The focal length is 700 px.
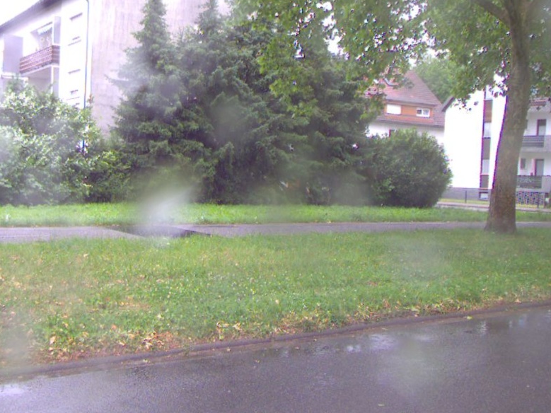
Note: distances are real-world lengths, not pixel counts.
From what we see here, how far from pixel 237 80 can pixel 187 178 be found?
4874 mm

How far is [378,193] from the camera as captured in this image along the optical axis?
36.7m

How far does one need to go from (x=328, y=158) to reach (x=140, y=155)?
30.8 feet

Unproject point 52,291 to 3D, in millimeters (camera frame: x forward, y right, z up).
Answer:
(7062, -2331, -867)

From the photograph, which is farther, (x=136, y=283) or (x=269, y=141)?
(x=269, y=141)

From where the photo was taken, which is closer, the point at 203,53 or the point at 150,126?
the point at 150,126

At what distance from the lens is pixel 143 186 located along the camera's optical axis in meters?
29.2

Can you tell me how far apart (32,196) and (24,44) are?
20155 millimetres

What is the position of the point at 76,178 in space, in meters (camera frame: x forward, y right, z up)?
(25.85, -7.60, 1.02)

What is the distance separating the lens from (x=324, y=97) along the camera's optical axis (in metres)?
34.7

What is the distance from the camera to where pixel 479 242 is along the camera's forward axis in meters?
14.3

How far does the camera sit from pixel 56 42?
117 feet

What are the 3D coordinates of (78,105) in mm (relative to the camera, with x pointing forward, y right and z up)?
(27715, -8062, 3991)

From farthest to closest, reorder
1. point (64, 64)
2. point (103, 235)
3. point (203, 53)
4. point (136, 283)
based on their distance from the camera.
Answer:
point (64, 64)
point (203, 53)
point (103, 235)
point (136, 283)

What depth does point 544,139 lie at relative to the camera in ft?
180

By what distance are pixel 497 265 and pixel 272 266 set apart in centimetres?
426

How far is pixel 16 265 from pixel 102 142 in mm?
20822

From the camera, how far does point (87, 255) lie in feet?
30.9

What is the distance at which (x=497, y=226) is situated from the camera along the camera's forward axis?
56.9 feet

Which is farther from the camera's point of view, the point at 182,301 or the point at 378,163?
the point at 378,163

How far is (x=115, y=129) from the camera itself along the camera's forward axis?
29312 millimetres

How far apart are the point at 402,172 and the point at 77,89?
1669 centimetres

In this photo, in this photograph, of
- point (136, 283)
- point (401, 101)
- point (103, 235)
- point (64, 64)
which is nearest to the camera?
point (136, 283)
